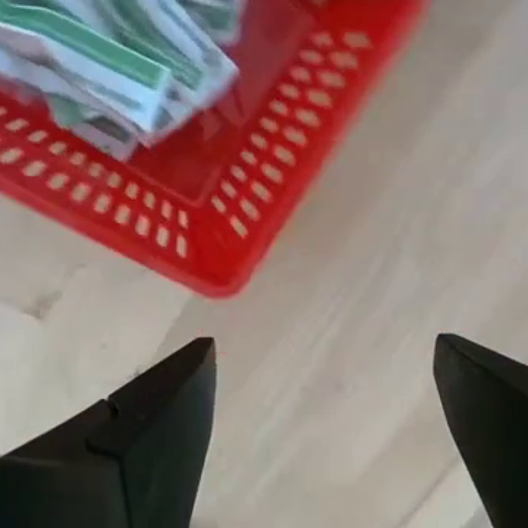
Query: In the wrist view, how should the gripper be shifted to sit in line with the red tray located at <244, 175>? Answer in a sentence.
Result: Relative to where the gripper currently aims, the red tray located at <244, 175> lies 0.023 m left and 0.028 m up.
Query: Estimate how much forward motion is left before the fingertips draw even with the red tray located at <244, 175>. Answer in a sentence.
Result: To be level with the red tray located at <244, 175>, the gripper must still advance 0.077 m.
